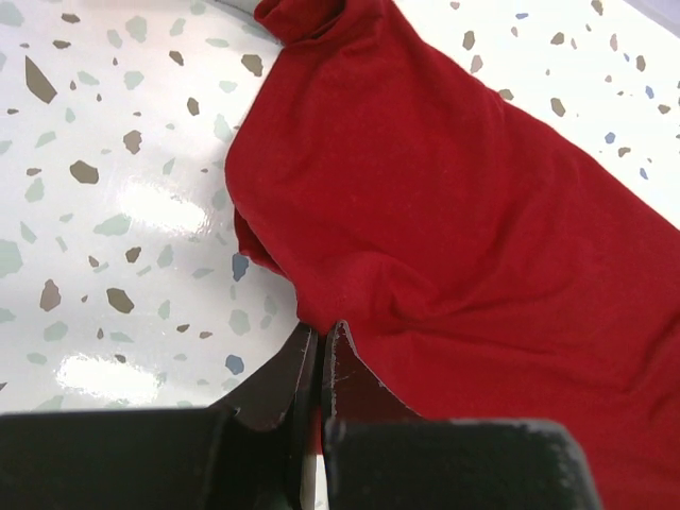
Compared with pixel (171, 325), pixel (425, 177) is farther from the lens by 5.4 centimetres.
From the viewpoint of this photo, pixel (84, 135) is 28.6 centimetres away.
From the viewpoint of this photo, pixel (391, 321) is 33.3 centimetres away.
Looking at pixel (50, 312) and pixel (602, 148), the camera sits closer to pixel (50, 312).
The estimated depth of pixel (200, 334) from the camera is 30.2 centimetres.
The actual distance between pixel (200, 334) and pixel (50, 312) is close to 9.8 centimetres.
